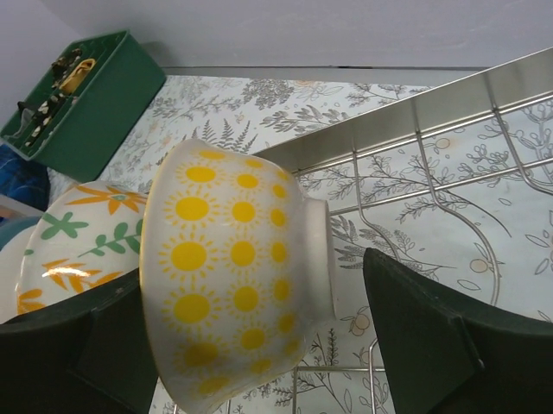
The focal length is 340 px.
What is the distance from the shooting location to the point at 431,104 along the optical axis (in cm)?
17.3

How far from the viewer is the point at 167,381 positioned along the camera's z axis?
109mm

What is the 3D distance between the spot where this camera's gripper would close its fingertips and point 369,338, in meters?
0.094

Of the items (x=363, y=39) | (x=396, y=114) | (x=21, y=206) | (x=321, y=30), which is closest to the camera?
(x=396, y=114)

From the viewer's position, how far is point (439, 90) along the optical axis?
0.166 meters

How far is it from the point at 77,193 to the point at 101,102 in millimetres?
364

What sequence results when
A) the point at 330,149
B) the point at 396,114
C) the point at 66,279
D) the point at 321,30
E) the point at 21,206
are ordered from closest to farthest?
the point at 66,279, the point at 396,114, the point at 330,149, the point at 21,206, the point at 321,30

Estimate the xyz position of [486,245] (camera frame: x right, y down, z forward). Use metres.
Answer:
(0.117, 0.019, 0.187)

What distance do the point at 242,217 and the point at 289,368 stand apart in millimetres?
64

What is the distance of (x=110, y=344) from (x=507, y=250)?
0.194 metres

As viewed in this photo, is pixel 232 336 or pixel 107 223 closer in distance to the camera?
pixel 232 336

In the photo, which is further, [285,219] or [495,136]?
[495,136]

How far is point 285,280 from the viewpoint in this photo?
11.4cm

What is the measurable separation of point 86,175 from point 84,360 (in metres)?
0.492

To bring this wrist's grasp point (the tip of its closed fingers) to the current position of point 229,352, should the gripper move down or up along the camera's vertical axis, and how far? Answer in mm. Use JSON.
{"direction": "down", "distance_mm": 27}

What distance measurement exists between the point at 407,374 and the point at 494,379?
42mm

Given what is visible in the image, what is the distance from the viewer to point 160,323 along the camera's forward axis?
103mm

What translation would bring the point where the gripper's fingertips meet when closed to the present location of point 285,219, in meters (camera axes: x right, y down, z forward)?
(0.005, -0.016, -0.028)

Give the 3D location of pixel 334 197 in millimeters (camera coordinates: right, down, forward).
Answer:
(44, -10, 259)

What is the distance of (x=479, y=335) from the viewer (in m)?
0.062

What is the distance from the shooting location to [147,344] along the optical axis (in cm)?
10.2

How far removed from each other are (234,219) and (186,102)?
401 millimetres

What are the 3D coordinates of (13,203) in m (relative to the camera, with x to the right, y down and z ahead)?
(-0.208, -0.006, 0.265)

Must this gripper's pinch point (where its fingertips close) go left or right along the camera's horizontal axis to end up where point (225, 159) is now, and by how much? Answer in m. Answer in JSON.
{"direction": "left", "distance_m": 0.019}

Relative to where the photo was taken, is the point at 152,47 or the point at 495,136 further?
the point at 152,47

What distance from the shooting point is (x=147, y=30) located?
511 millimetres

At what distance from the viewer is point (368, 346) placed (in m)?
0.197
